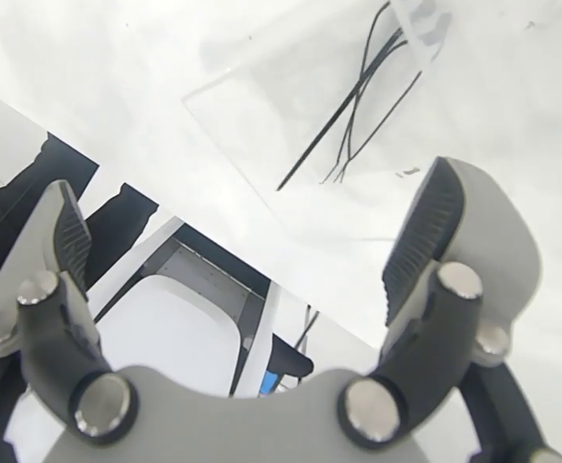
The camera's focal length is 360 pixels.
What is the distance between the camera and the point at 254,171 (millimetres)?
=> Close to 215 millimetres.
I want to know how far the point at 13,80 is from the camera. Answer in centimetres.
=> Somewhere near 25.8 centimetres.
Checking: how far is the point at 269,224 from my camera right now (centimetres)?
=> The point at 269,224 sits about 25.8 centimetres away.
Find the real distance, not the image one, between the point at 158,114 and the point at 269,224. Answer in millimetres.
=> I'd say 109 millimetres.
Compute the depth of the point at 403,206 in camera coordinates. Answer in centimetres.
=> 18.6 centimetres or so.
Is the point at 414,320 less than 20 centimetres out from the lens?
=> yes
